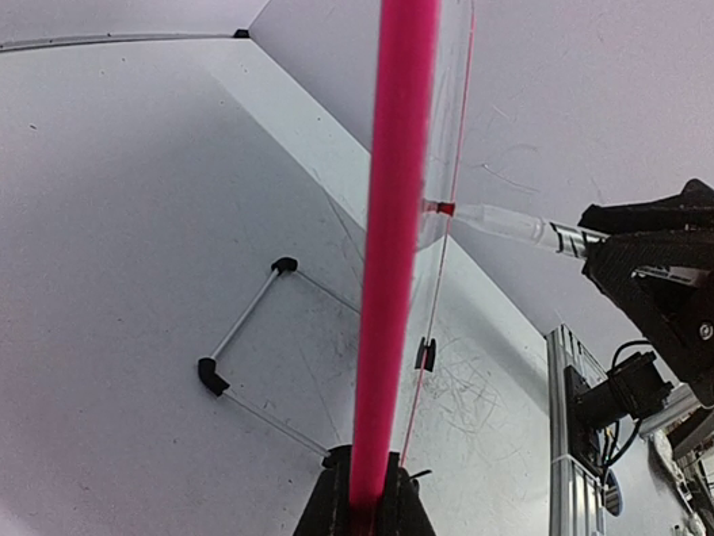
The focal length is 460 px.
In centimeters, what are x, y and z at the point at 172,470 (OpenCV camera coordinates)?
(-10.0, 11.0, 22.1)

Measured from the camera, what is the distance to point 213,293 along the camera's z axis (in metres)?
0.322

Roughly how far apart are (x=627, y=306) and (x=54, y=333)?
27.5 centimetres

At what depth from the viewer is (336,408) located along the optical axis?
0.335 meters

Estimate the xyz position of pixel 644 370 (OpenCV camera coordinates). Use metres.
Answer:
(0.373, 0.137, 0.513)

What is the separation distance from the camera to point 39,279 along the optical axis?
0.228 metres

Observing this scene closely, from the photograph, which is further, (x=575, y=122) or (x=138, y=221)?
(x=575, y=122)

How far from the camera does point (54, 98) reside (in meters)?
0.312

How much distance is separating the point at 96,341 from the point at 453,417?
0.324 metres

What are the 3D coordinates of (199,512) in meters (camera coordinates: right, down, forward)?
(-0.085, 0.132, 0.216)

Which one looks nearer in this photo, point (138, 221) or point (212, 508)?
point (212, 508)

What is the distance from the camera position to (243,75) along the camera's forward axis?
569 mm

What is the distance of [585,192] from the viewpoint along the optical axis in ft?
2.087

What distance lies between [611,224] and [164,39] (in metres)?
0.548

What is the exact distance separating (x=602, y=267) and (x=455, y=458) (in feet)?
0.994

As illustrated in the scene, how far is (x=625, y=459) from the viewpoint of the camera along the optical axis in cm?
64.7

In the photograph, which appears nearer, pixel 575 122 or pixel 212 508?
pixel 212 508

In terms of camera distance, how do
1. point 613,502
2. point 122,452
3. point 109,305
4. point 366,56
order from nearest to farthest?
1. point 122,452
2. point 109,305
3. point 613,502
4. point 366,56

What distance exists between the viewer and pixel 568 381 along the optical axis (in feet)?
2.059

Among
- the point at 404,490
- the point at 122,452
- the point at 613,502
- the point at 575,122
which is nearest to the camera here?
the point at 404,490

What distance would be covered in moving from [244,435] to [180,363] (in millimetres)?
59

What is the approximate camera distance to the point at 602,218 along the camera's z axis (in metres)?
0.142

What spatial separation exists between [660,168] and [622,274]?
595 millimetres
